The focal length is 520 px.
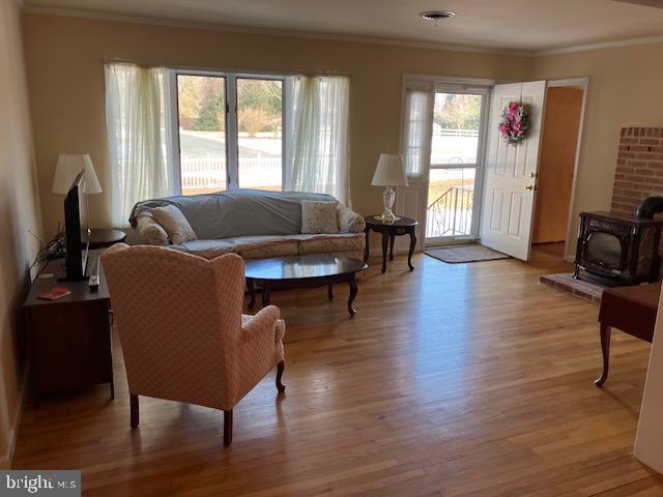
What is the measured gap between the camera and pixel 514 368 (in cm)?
354

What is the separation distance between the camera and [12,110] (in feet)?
11.5

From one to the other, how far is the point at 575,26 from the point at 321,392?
415 centimetres

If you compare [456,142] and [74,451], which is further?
[456,142]

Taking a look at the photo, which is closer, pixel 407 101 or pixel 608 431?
pixel 608 431

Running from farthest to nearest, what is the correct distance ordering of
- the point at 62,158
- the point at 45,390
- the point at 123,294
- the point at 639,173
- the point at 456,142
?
the point at 456,142 > the point at 639,173 > the point at 62,158 > the point at 45,390 > the point at 123,294

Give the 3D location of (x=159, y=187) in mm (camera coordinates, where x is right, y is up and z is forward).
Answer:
(-1714, 602, 5160)

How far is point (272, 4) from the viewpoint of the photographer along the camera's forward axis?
4.21 meters

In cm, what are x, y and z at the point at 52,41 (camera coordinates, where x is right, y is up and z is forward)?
(-250, 185, 464)

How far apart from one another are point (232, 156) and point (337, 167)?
1.18 m

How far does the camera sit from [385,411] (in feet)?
9.72

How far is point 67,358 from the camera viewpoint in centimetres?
291

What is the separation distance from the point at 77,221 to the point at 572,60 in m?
5.69

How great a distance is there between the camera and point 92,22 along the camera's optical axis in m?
4.73

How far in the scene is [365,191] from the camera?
6.21m

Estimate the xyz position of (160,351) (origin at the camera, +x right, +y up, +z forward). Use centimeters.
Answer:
(-84, -50, 254)

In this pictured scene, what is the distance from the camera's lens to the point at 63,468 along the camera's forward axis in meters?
2.41

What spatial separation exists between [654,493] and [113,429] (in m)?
2.64

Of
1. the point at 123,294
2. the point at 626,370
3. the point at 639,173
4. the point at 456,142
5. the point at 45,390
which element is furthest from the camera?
the point at 456,142

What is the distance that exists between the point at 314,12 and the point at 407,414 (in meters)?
3.41

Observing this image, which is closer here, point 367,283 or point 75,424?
point 75,424

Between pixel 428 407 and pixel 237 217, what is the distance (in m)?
2.98

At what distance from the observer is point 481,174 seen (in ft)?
23.0
